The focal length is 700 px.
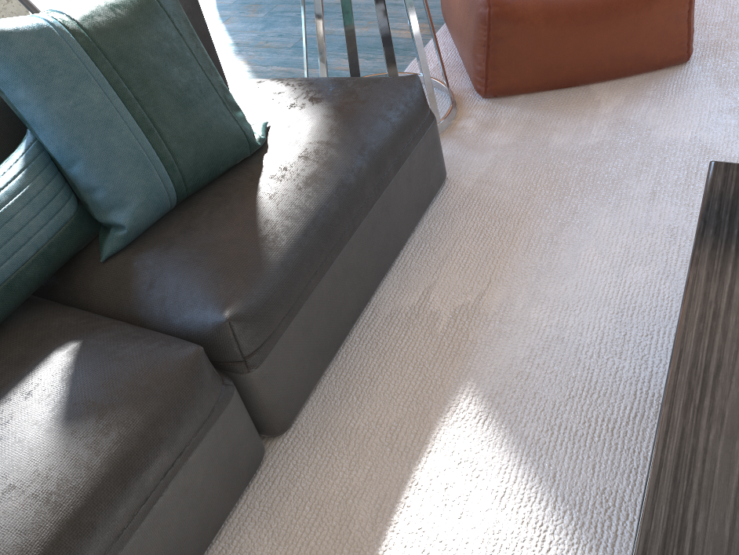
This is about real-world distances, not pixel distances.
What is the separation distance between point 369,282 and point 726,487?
0.97 meters

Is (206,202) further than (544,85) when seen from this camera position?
No

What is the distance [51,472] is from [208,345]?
357 millimetres

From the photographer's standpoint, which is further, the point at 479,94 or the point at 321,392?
the point at 479,94

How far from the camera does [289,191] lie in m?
1.53

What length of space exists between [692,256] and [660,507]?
531 mm

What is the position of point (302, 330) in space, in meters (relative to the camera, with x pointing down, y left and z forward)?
(0.11, 0.14, 1.48)

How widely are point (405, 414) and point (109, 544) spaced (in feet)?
2.10

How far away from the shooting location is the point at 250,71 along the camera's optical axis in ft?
9.71

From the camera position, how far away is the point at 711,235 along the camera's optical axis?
1.31m

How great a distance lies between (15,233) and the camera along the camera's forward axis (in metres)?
1.30

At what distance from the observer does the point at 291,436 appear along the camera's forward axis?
1496mm

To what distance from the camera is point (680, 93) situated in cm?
230

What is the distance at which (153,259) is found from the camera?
1.41 meters

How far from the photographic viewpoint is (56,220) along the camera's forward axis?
4.50 feet

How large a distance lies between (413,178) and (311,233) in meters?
0.51

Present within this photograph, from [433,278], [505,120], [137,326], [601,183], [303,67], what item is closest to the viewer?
[137,326]

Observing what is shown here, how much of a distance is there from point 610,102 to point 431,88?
603 mm

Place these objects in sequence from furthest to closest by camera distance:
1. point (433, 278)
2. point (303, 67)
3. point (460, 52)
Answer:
point (303, 67)
point (460, 52)
point (433, 278)

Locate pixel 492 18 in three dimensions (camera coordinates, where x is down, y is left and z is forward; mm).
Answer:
(-847, -402, 2275)

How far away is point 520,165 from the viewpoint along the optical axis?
213 cm

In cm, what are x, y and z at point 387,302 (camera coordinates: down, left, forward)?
(6, -4, 176)

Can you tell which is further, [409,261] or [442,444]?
[409,261]
